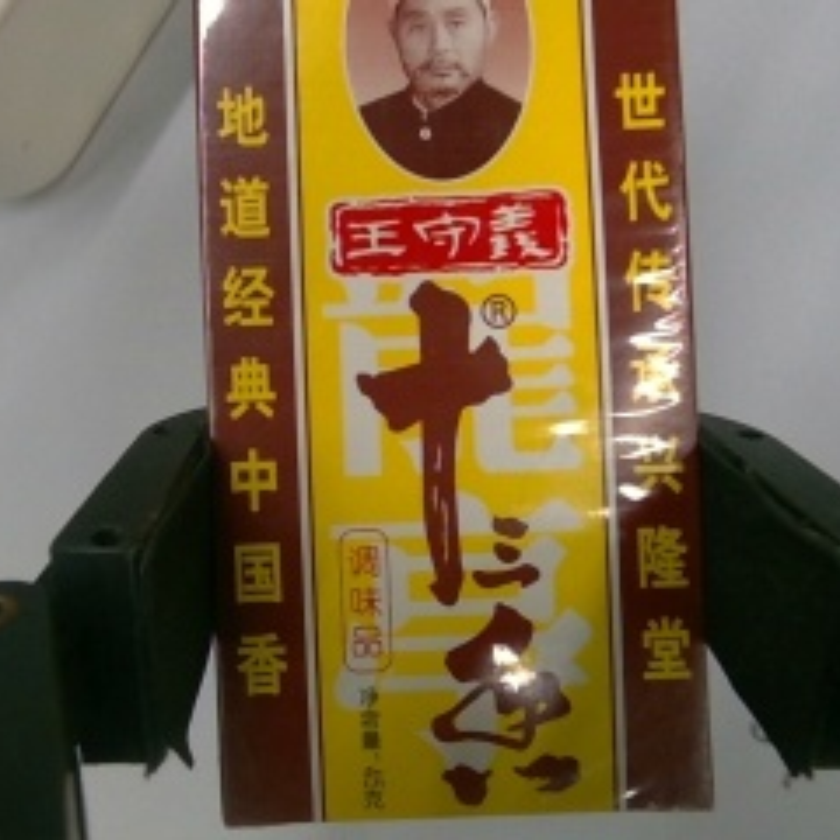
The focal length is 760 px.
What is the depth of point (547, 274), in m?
0.081
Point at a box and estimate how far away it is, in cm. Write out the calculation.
Location: (463, 673)
Edge pixels: (212, 413), (692, 396)
Size in the image = √((692 − 212)² + (413 − 396)²) = 480 px
Physical size ≈ 5.1 cm
Distance = focal length × physical size / size in the image = 760 × 5.1 / 480 = 8.1 cm
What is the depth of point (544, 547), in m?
0.081
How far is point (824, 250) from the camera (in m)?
0.158
